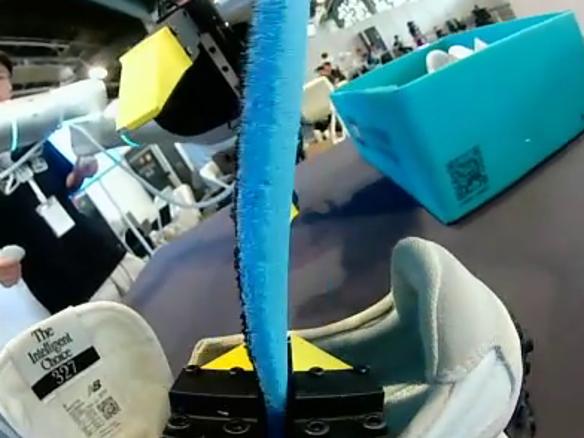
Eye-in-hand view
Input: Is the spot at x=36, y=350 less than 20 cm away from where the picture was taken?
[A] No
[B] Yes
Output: [B] Yes
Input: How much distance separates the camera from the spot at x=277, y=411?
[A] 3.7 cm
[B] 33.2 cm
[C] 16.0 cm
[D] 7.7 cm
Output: [D] 7.7 cm
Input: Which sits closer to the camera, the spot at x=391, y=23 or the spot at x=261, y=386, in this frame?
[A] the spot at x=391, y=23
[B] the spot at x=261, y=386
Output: [B] the spot at x=261, y=386
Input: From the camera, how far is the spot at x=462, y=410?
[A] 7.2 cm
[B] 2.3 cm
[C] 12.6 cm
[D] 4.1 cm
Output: [A] 7.2 cm
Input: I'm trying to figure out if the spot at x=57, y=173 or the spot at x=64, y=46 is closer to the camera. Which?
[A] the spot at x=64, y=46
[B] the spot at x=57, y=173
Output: [B] the spot at x=57, y=173
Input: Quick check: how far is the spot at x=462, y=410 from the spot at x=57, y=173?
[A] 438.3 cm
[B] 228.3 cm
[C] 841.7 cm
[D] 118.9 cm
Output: [D] 118.9 cm
